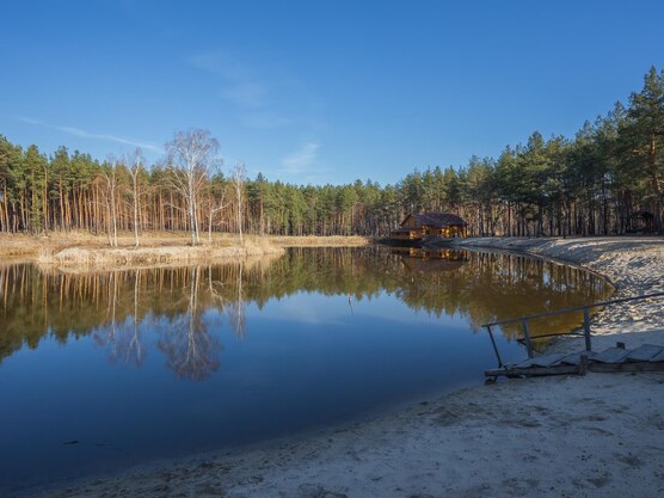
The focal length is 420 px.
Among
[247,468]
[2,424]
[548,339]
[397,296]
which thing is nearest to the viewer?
[247,468]

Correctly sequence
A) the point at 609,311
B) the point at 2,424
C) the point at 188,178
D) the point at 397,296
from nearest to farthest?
1. the point at 2,424
2. the point at 609,311
3. the point at 397,296
4. the point at 188,178

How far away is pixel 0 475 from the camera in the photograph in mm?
6166

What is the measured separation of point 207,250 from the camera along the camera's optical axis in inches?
1794

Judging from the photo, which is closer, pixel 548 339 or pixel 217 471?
pixel 217 471

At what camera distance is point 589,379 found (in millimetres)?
7938

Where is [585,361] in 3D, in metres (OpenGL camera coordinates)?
(5.13, -2.27, -8.33)

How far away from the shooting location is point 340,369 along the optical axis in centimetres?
1072

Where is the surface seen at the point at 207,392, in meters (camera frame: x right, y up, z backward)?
(-2.80, -3.22, -9.36)

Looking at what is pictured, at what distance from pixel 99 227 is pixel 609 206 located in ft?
280

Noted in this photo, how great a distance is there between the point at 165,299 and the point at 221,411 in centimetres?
1404

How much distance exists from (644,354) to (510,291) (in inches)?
561

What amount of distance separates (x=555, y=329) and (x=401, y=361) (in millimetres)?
6285

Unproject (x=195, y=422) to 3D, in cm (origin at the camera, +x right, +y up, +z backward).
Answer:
(-256, -324, -780)

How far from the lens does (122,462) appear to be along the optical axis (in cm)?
650

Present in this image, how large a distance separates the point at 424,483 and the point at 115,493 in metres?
3.92

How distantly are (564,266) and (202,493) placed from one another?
3524 cm

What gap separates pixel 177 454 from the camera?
263 inches

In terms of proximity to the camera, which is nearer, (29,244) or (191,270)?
(191,270)

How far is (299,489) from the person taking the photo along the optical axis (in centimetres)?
480

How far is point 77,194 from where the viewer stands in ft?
229

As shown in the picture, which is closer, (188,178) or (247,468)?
(247,468)

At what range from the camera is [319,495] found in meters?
4.61
